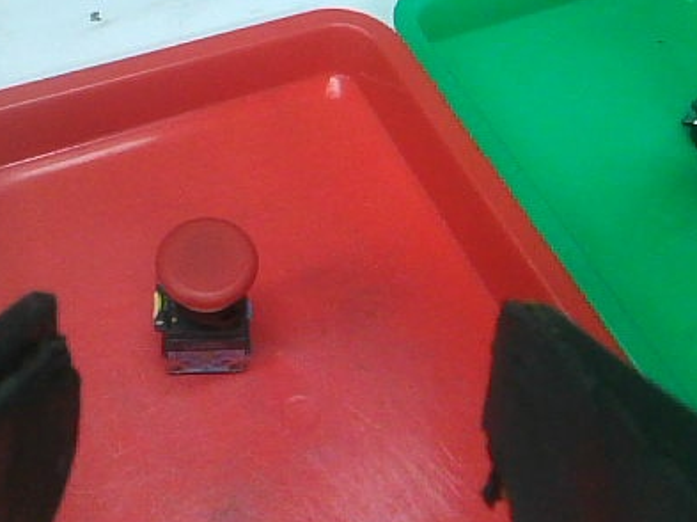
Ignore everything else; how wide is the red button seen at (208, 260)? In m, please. 0.037 m
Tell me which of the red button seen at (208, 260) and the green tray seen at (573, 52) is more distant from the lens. the green tray
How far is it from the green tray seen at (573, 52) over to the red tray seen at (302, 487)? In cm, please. 30.4 cm
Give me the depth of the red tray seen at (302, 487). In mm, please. 350 mm
